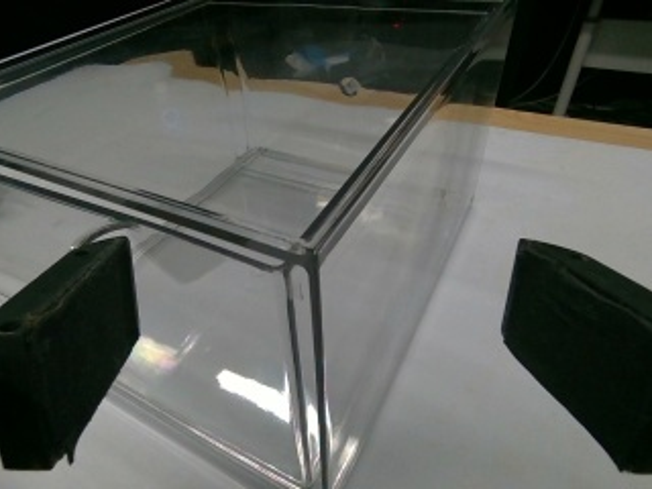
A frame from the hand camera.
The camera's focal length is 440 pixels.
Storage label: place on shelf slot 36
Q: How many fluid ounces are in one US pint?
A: 16 fluid ounces
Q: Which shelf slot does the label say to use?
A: The label says to use shelf slot 36.
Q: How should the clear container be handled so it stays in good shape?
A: Grip it gently by its sides with soft pads, since clear plastic can scratch or crack.
Q: Pick the farther one: the spot at pixel x=29, y=457 or the spot at pixel x=139, y=463.
A: the spot at pixel x=139, y=463
Q: For this photo, is the spot at pixel x=439, y=392 or the box near x=308, y=276 closer to the camera?
A: the box near x=308, y=276
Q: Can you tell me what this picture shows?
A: A clear plastic box sits on a white-covered table between two dark gripper fingers, with a dim background behind it.
Q: Determine whether the spot at pixel x=532, y=282 or the spot at pixel x=589, y=200 is closer to the camera.
A: the spot at pixel x=532, y=282
